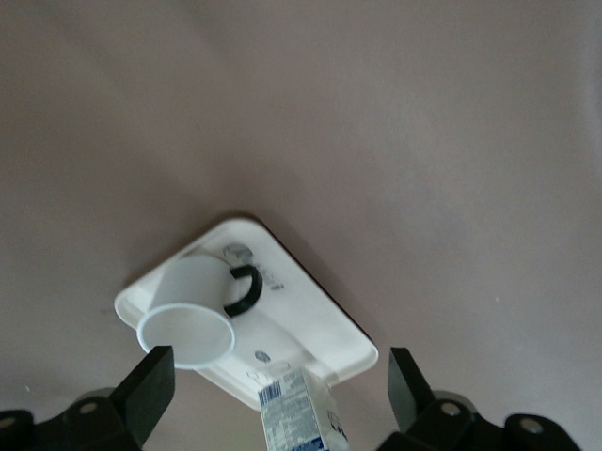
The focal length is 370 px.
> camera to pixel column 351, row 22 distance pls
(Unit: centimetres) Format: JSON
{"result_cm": 29.3}
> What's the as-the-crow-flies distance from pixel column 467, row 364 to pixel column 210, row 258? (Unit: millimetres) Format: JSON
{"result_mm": 416}
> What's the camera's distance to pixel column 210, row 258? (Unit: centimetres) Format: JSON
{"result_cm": 39.9}
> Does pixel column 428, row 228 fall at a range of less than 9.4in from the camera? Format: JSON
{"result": false}
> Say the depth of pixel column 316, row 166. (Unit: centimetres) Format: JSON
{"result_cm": 36.0}
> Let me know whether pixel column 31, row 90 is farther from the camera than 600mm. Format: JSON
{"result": false}
